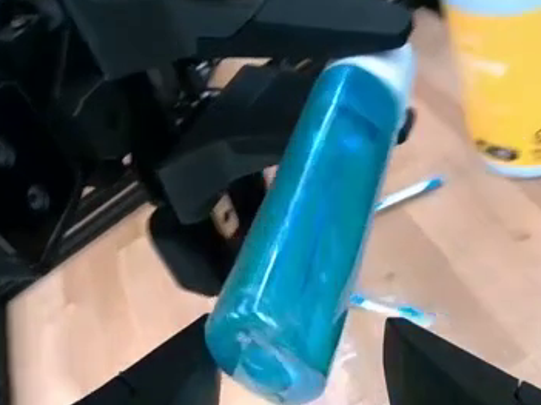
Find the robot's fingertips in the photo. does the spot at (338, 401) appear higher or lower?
lower

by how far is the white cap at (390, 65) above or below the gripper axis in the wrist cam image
up 5.6 centimeters

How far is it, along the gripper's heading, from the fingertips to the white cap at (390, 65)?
about 2.6 centimeters

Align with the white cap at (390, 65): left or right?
right

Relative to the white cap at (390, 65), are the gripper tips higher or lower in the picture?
lower

